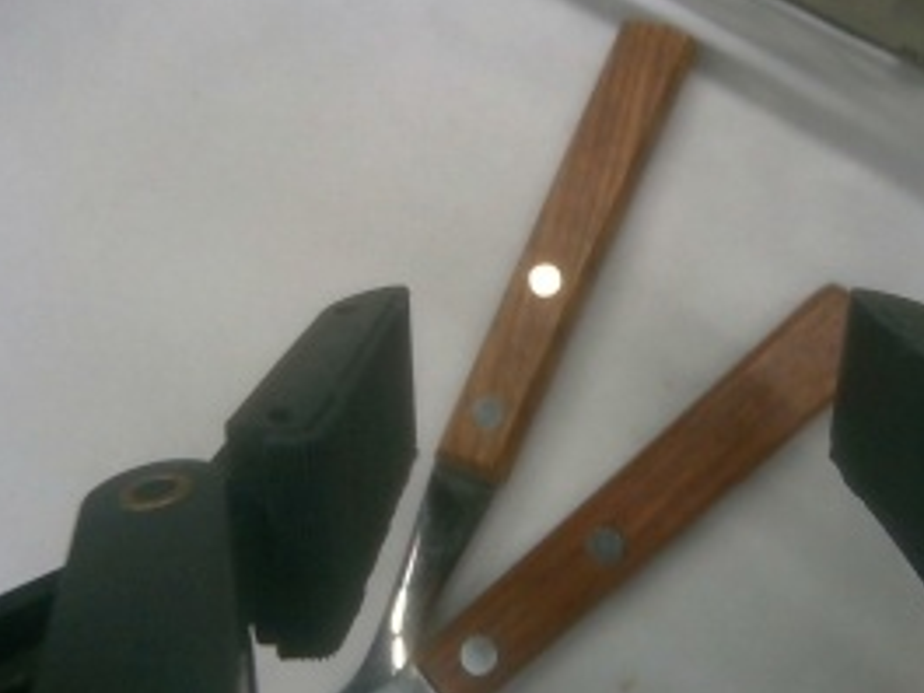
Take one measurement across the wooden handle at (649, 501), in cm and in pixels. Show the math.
Actual size ~ 1.4 cm
Endpoints: (620, 469), (677, 531)
Size in the image = sqrt((677 - 620)**2 + (531 - 469)**2) = 84 px
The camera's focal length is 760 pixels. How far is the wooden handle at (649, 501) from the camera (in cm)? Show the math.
Depth = focal length * actual size / size in the image = 760 * 1.4 / 84 = 12.7 cm
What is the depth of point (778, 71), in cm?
16.1
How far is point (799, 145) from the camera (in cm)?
15.6
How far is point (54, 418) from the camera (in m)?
0.163
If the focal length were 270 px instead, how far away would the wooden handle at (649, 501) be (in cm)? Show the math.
Depth = focal length * actual size / size in the image = 270 * 1.4 / 84 = 4.5 cm
